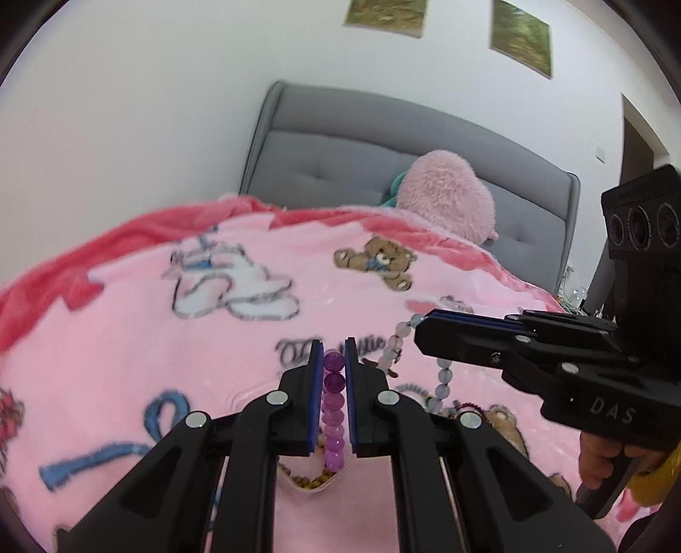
> What's the front-to-back distance from the surface at [244, 232] to the surface at [324, 181], relative to the camera? In centimetres, please.
That's about 38.5 cm.
> depth from camera for the surface at [213, 411]
In centimetres, please.
Maybe 20.5 cm.
> For this image, determine the depth of the surface at [546, 224]. In centimetres, please.
The surface at [546, 224] sits about 86.8 cm away.
> I'd like the distance from the camera to the surface at [274, 299]. In centimetres, please.
36.9 cm.
> How far is the surface at [520, 266] from me, looking through this camera? In centimetres, please.
It's about 90.2 cm away.
> Any idea how far the surface at [244, 232] is from the surface at [510, 405]? In centimetres, please.
63.1 cm or so.
> So how far is the surface at [213, 411] from the surface at [274, 299]? In centimetres, please.
They're about 19.3 cm apart.
